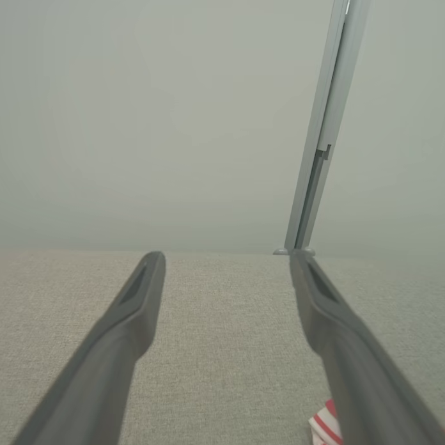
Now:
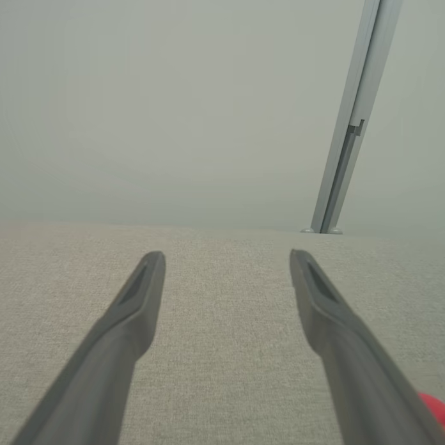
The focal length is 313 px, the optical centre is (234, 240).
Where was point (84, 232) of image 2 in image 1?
[51, 261]
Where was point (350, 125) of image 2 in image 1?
[318, 150]
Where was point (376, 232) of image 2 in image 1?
[348, 250]
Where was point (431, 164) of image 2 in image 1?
[396, 185]
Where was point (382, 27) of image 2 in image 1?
[344, 58]
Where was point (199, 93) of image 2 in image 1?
[171, 119]
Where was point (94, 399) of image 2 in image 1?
on the gripper
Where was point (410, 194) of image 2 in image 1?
[378, 213]
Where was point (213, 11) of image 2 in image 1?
[183, 42]
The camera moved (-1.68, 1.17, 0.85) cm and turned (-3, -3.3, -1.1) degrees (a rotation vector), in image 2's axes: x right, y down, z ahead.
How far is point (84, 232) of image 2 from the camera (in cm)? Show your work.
Same point in image 1: (51, 261)
Lens distortion: small
With the camera's turn undone = (51, 261) rotated by (3, 3.3, 1.1) degrees = (75, 241)
Shift in x = 75 - 84 = -9 px, too small to triangulate
Depth by eye ≈ 39.8 cm
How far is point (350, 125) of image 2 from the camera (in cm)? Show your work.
Same point in image 1: (318, 150)
Lens distortion: small
With the camera's turn undone = (318, 150) rotated by (3, 3.3, 1.1) degrees = (341, 132)
Shift in x = 341 - 350 = -9 px, too small to triangulate
Depth by eye ≈ 67.3 cm
